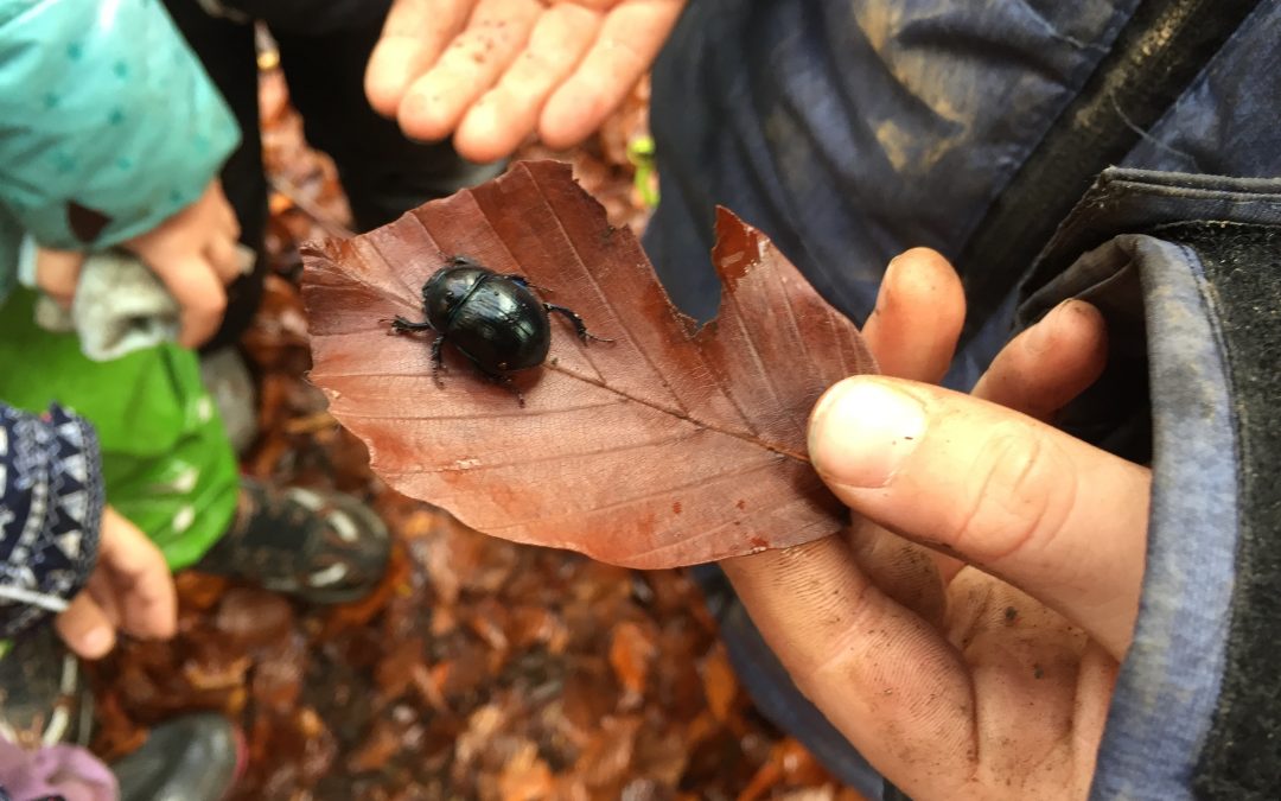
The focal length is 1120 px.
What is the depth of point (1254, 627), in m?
0.10
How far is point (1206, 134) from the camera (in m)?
0.14
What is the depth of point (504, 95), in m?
0.20
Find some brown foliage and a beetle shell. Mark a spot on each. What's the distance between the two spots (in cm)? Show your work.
Brown foliage: at (587, 407), depth ~ 13.5 cm
Beetle shell: at (486, 317), depth ~ 13.8 cm
Offset in the image plane ~ 1.7 cm
Depth offset = 13.8 - 13.5 = 0.3 cm
Distance = sqrt(offset in the image plane**2 + depth offset**2) = sqrt(1.7**2 + 0.3**2) = 1.7 cm
